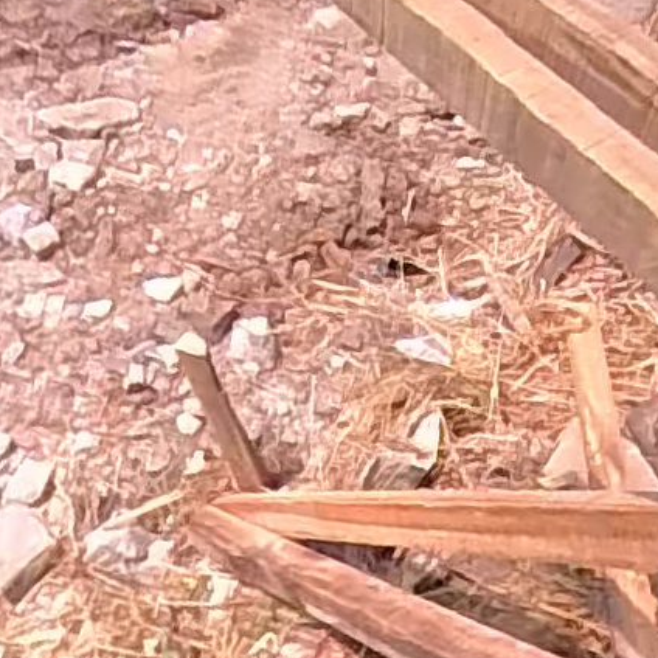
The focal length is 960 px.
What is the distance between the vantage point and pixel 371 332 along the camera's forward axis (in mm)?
1790

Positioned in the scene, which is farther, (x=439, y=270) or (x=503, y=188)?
(x=503, y=188)

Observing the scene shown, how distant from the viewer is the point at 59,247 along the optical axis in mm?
1930

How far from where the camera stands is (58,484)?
159.5cm

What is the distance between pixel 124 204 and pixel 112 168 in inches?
3.89

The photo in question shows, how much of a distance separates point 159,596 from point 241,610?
12.6cm

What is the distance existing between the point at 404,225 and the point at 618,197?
1.508 meters

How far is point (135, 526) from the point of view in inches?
61.55

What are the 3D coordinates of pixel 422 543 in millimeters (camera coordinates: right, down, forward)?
(105, 237, 1075)

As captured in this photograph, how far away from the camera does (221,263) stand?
1.902 metres

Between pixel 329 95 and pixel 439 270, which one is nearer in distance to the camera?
pixel 439 270

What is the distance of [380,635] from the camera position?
3.639ft

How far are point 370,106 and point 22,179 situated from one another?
0.786 metres

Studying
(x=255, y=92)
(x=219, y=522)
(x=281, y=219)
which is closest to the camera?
(x=219, y=522)

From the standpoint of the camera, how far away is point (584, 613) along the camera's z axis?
3.977 feet

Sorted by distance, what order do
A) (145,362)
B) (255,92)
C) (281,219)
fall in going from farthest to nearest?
(255,92) > (281,219) > (145,362)

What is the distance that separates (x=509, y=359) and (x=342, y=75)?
107.1 centimetres

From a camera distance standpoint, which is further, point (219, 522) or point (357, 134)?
point (357, 134)

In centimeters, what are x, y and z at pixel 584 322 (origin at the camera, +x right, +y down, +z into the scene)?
(43.6, -1.1, 160.2)

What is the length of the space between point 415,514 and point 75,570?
24.68 inches

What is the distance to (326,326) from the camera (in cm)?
183.3

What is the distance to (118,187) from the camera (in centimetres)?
206.9

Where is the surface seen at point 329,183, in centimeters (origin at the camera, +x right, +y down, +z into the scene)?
(0.3, -31.4, 206.2)
